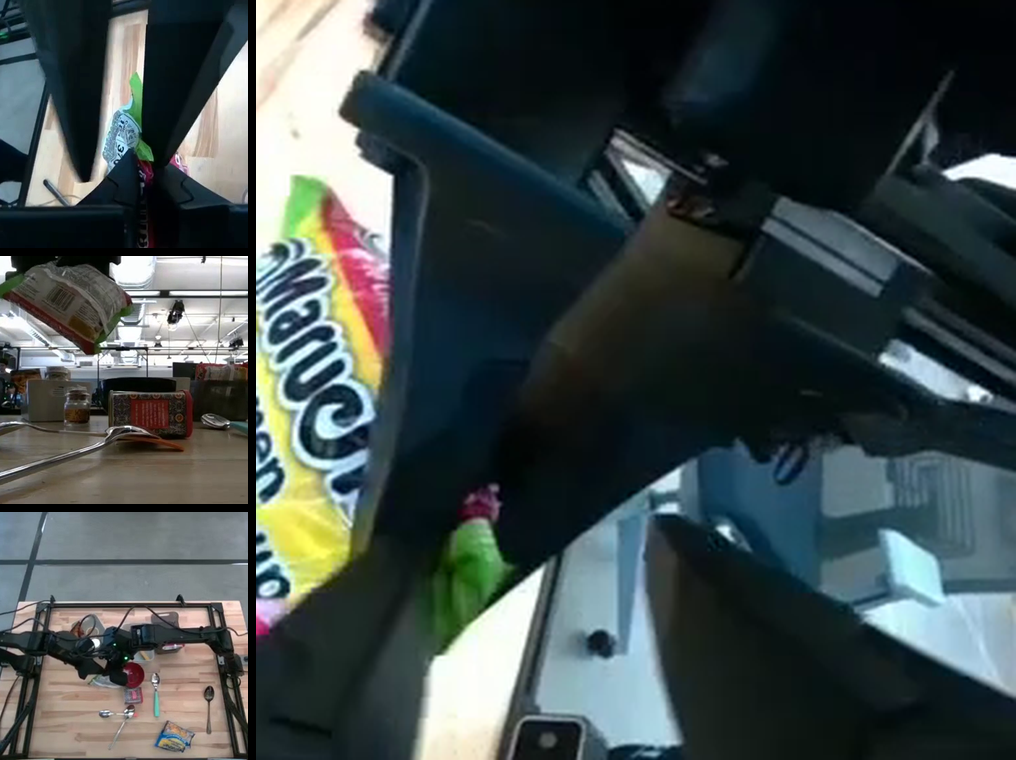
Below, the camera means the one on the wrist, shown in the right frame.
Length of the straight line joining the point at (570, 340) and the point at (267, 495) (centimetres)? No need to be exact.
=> 5 centimetres
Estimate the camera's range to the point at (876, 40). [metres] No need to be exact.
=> 0.09 metres
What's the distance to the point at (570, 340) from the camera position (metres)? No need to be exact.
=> 0.12 metres
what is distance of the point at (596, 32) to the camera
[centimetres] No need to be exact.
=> 9 centimetres
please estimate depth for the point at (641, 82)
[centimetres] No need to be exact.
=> 9 centimetres
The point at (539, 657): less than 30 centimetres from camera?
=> no
